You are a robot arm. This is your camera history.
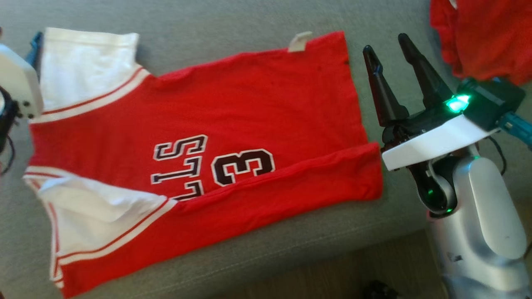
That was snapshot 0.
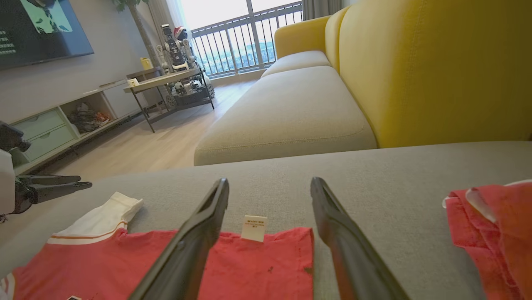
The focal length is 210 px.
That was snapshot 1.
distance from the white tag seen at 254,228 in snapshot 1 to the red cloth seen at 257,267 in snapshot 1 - 5 cm
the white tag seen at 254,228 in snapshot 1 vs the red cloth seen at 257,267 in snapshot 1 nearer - the red cloth
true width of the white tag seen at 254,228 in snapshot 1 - 3 cm
